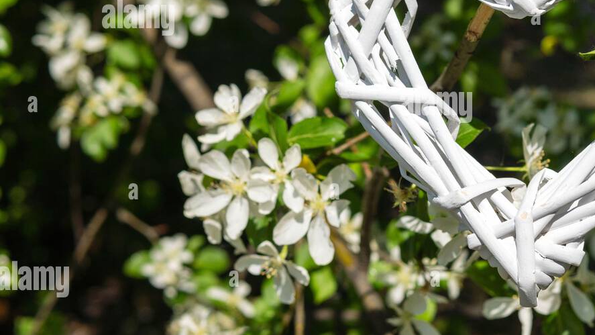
Input: Depth estimate for the white flower cluster at <262, 192>, please.
[A] 15 centimeters
[B] 28 centimeters
[C] 8 centimeters
[D] 51 centimeters
Output: [D] 51 centimeters
Input: how long is the thing, the white blossom at <314, 212>
[A] 3 centimeters
[B] 5 centimeters
[C] 2 centimeters
[D] 6 centimeters
Output: [B] 5 centimeters
Input: How much distance separates the camera from the thin brown branch at <485, 10>?
[A] 83 centimeters
[B] 14 centimeters
[C] 46 centimeters
[D] 25 centimeters
Output: [C] 46 centimeters
Input: How far back from the lens is the white blossom at <314, 212>?
[A] 51 centimeters
[B] 34 centimeters
Output: [A] 51 centimeters
